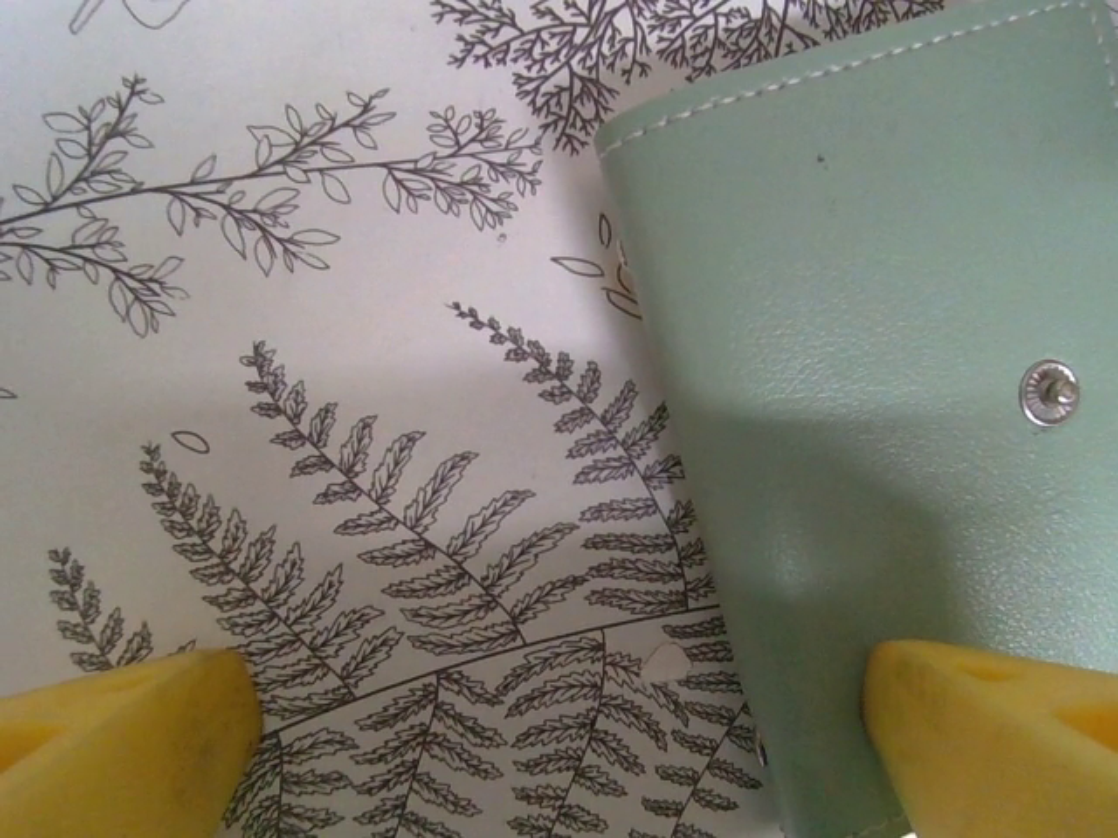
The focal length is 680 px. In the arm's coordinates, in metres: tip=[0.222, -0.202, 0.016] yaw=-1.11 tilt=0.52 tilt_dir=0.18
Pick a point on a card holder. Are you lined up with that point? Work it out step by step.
Card holder: pixel (867, 219)
Spot straight below the gripper: (571, 657)
Offset right in the image ≈ 0.035 m
Offset up in the image ≈ 0.059 m
Image right, in the arm's axes = (cos(yaw), sin(yaw)) = (cos(-1.11), sin(-1.11)) = (0.445, -0.896)
Image up, in the arm's axes = (-sin(yaw), cos(yaw)) = (0.896, 0.445)
Move = offset right × image right + offset up × image up = 0.035 × (0.445, -0.896) + 0.059 × (0.896, 0.445) = (0.068, -0.005) m
Goal = tip + move = (0.222, -0.202) + (0.068, -0.005) = (0.290, -0.207) m
Distance to move = √(0.068² + (-0.005)²) = 0.068 m
Lined up (within 0.02 m)? 0.068 ≥ 0.02, so no
